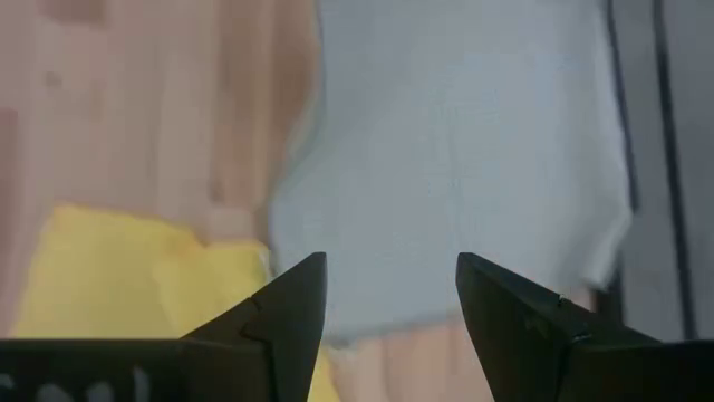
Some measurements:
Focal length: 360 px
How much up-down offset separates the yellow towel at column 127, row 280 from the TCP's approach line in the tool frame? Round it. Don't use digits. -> down four inches
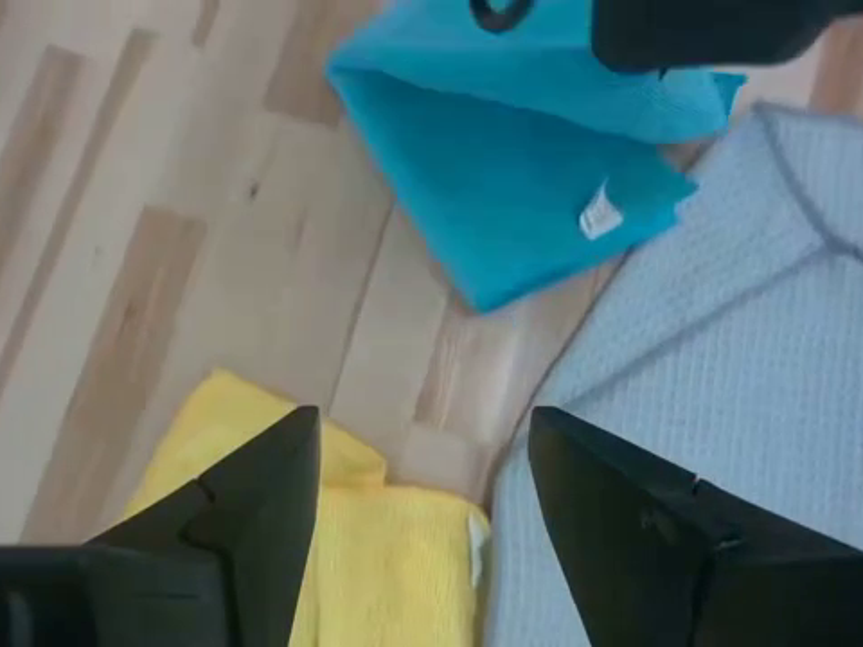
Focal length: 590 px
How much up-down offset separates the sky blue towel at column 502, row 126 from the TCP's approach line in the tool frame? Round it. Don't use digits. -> up two inches
